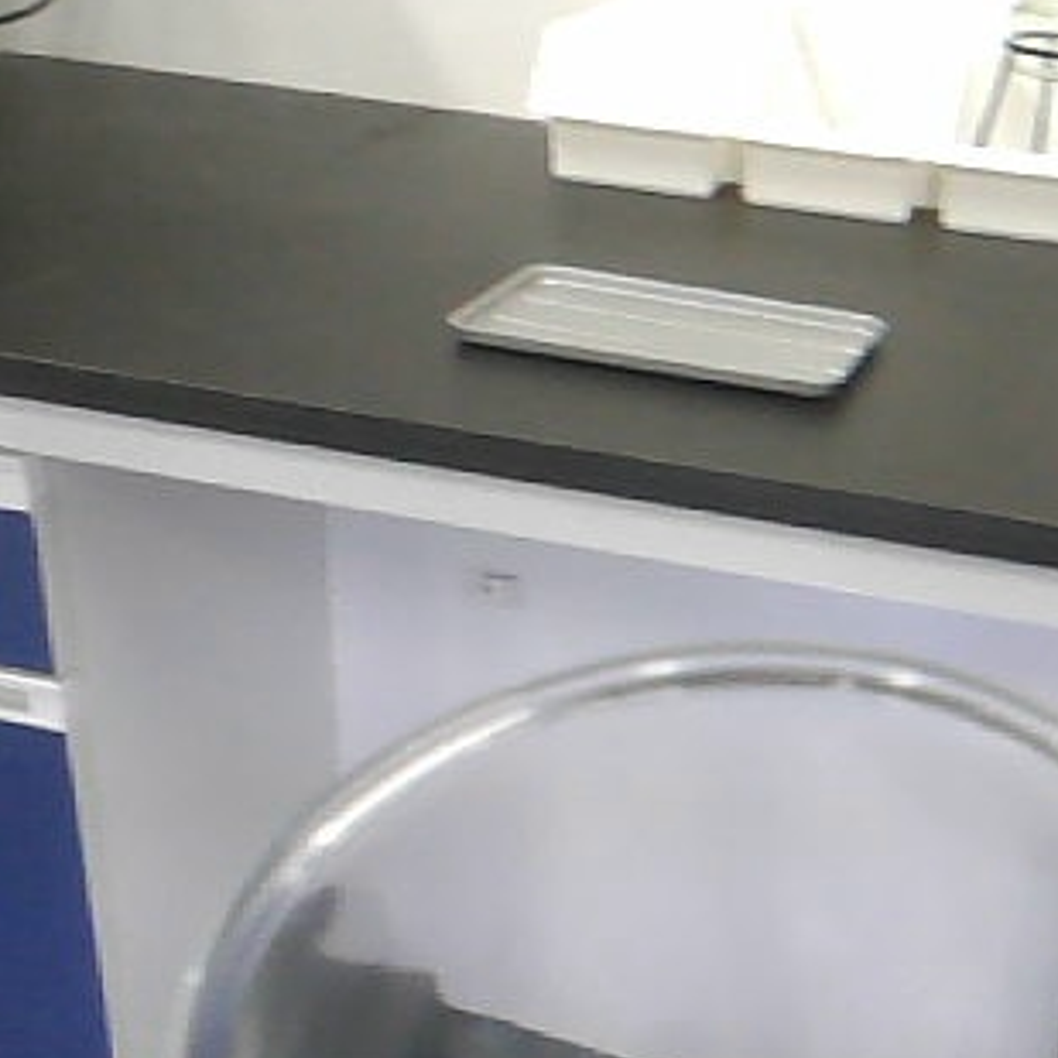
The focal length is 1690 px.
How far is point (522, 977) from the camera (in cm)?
12.0
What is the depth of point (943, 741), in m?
0.115
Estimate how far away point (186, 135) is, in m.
1.423
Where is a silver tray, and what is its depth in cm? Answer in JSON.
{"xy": [563, 313], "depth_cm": 103.3}
